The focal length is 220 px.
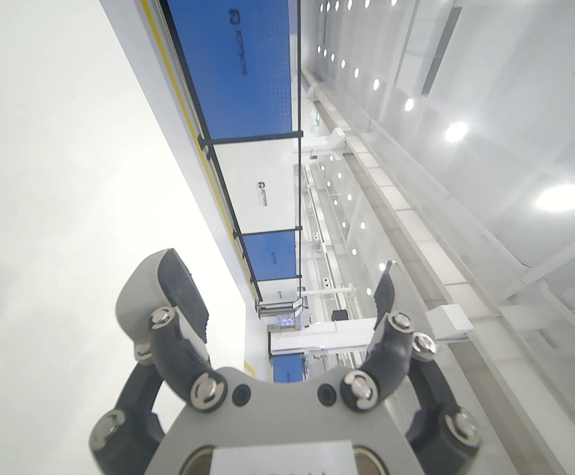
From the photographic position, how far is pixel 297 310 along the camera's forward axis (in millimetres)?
4373

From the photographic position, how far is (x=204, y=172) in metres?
2.27

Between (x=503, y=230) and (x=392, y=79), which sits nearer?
(x=503, y=230)

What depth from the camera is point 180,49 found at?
5.328ft

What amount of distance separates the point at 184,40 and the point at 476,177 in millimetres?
3523

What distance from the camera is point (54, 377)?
0.18 meters

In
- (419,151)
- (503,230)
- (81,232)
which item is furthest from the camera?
(419,151)

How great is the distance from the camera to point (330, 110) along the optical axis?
5874 mm

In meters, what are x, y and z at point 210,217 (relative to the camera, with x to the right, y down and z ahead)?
(-0.786, -0.350, 2.350)

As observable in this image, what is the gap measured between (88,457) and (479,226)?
3789mm

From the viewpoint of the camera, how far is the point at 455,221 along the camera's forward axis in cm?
300.0

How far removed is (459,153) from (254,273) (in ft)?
11.36

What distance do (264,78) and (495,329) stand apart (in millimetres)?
3831

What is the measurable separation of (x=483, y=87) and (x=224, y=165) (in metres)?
3.18

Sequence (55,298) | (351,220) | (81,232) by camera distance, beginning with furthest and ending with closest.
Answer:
(351,220)
(81,232)
(55,298)

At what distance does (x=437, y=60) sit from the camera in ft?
9.20

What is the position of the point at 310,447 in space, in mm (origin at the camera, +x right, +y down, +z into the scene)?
(7, 48, 48)

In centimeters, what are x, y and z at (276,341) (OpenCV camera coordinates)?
(-6.3, 183.6, 415.1)

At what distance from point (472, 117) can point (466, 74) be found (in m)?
0.54

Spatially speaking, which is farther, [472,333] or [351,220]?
[351,220]

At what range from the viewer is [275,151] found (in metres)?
2.19

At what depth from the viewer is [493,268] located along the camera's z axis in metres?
2.56

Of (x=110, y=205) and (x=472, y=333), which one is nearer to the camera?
(x=110, y=205)
